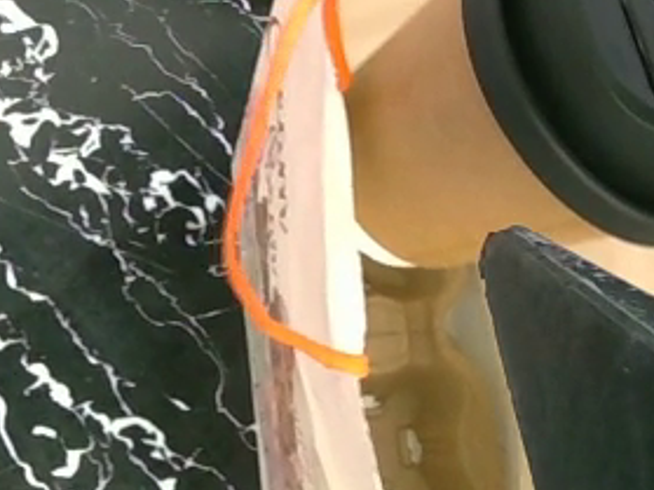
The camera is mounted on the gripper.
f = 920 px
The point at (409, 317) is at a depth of 465 mm.
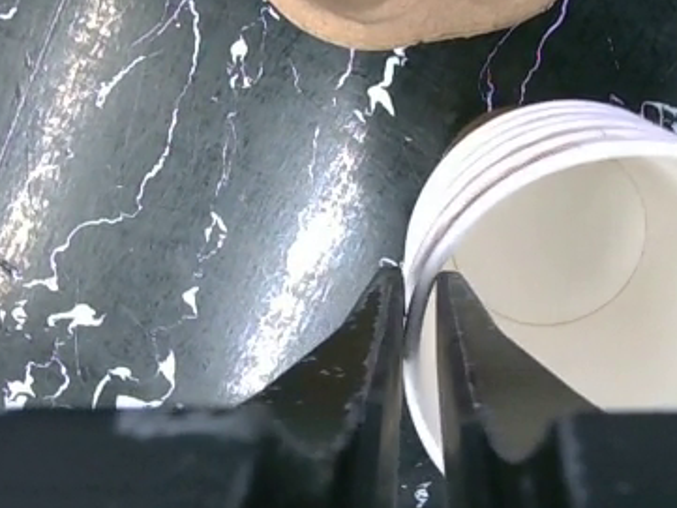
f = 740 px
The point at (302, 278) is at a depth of 310 mm.
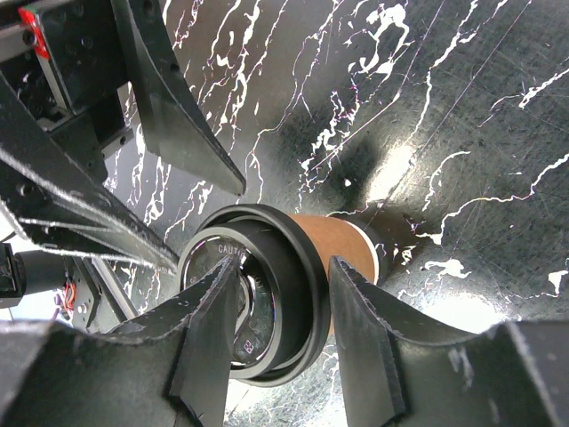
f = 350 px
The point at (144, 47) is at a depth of 177 mm.
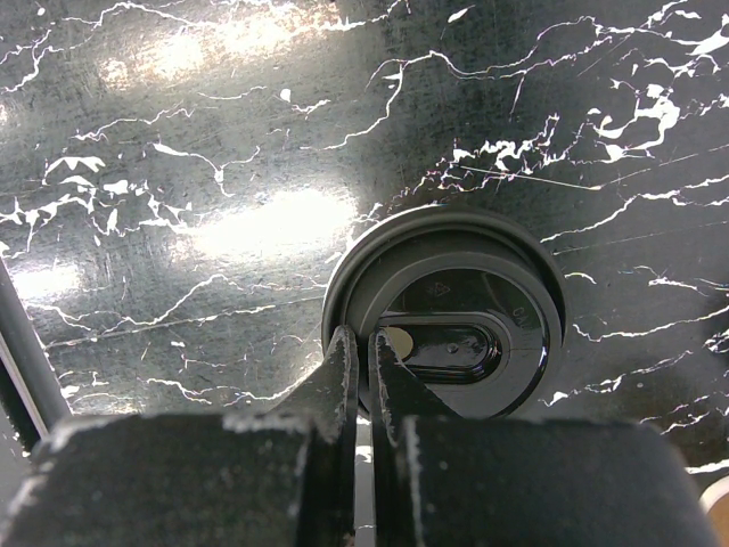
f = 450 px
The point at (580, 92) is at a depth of 227 mm.
